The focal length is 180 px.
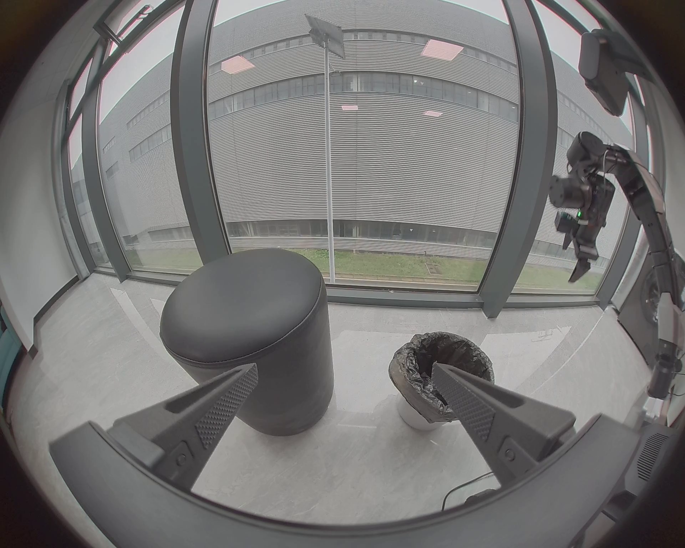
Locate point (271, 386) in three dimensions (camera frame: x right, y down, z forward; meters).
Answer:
(-0.115, 0.175, 0.256)

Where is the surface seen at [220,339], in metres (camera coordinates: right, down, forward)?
(-0.173, 0.089, 0.223)

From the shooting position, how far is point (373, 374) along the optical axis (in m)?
0.614

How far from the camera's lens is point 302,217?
32.05 inches

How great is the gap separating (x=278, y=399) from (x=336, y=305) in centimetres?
65.4

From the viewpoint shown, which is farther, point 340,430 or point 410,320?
point 410,320

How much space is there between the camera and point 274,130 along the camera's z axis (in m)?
0.618

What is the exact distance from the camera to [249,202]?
2.611ft

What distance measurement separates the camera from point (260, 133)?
626mm

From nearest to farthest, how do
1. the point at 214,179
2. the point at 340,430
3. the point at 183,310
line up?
the point at 183,310, the point at 340,430, the point at 214,179

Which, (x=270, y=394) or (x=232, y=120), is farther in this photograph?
(x=232, y=120)

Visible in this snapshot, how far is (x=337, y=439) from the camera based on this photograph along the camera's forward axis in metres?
0.431

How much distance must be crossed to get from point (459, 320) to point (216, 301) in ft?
3.204

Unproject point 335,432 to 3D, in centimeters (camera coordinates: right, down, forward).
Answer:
(-2.5, 46.0, 44.9)

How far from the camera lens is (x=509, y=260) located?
666 millimetres

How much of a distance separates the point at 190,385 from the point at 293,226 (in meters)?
0.815

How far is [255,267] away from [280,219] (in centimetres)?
53.3

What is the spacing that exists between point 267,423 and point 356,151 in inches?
35.72

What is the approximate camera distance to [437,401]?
0.317 metres

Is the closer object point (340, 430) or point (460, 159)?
point (340, 430)

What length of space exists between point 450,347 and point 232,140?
1.155 m

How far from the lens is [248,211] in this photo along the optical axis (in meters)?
0.821

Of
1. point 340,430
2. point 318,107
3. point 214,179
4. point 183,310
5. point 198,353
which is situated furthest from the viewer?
point 214,179
